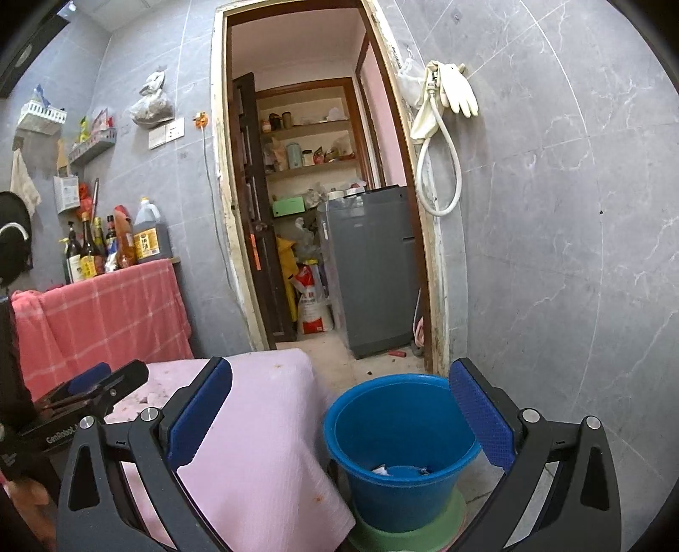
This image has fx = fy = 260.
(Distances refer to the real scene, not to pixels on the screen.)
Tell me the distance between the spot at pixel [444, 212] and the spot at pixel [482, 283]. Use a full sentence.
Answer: The segment joining the spot at pixel [444, 212] and the spot at pixel [482, 283] has a length of 281 mm.
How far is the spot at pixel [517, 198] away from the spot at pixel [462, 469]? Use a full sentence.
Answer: distance from the spot at pixel [517, 198] to the spot at pixel [462, 469] is roughly 639 mm
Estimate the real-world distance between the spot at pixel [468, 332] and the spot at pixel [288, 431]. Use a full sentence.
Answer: The estimated distance from the spot at pixel [288, 431] to the spot at pixel [468, 332] is 906 mm.
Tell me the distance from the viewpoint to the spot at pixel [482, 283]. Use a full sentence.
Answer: The distance from the camera to the spot at pixel [482, 283] is 818 mm.
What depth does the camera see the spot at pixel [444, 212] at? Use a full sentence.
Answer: The distance from the camera to the spot at pixel [444, 212] is 789 mm.
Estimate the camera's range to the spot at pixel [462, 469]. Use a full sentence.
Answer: The camera sees the spot at pixel [462, 469] at a depth of 249 mm.
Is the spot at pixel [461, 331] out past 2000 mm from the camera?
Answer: no
